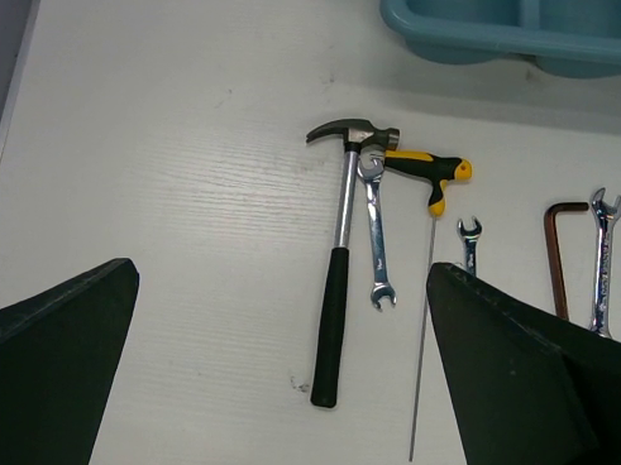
Of the point at x=399, y=15 and the small wrench at x=469, y=243, the one farther from the camera is the small wrench at x=469, y=243.
The real-world distance between the point at x=330, y=430 and the hammer at x=337, y=271 is approximately 126mm.
The depth of the point at x=46, y=278 is 407mm.
The estimated depth of the tray at x=507, y=37 from the camera is 367mm.
Comparing the hammer at x=337, y=271 and the point at x=101, y=327, the more distant object is the hammer at x=337, y=271.
